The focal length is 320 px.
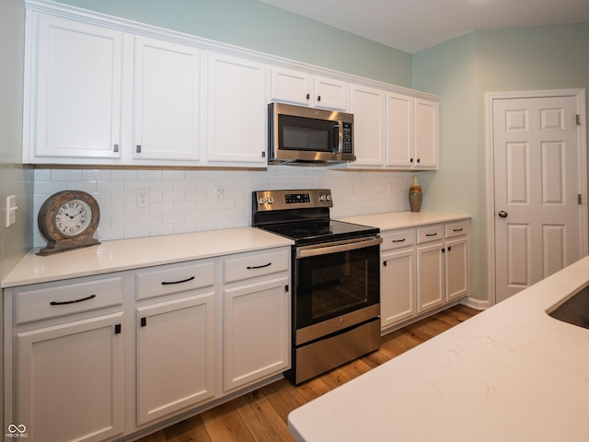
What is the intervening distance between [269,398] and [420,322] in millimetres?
1667

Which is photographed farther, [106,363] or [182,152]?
[182,152]

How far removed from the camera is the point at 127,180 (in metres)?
2.04

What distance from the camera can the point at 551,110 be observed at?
298 cm

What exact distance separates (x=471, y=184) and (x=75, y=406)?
349 cm

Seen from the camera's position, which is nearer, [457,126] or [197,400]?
[197,400]

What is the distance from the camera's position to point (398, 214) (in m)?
3.34

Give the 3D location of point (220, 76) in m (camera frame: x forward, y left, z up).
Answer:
(2.05, 0.48, 0.93)

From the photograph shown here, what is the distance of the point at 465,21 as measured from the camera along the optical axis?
2.97 m

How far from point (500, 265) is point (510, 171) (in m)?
0.93

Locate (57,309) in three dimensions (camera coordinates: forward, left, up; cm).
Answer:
(133, 99, -37)

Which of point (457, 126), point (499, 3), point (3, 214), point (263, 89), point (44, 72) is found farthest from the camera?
point (457, 126)

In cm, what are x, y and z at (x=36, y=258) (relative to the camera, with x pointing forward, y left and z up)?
(155, 125, -18)

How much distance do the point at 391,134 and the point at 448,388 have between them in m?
2.73

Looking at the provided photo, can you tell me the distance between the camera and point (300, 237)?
205 centimetres

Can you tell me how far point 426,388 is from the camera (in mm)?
590

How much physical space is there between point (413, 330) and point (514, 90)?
248 centimetres

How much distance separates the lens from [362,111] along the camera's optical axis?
2.77 metres

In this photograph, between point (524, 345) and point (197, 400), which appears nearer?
point (524, 345)

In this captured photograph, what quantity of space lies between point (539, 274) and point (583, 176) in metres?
0.98

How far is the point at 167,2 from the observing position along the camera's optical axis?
7.15 feet

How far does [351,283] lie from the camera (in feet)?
7.38

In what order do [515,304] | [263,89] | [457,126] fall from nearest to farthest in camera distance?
1. [515,304]
2. [263,89]
3. [457,126]
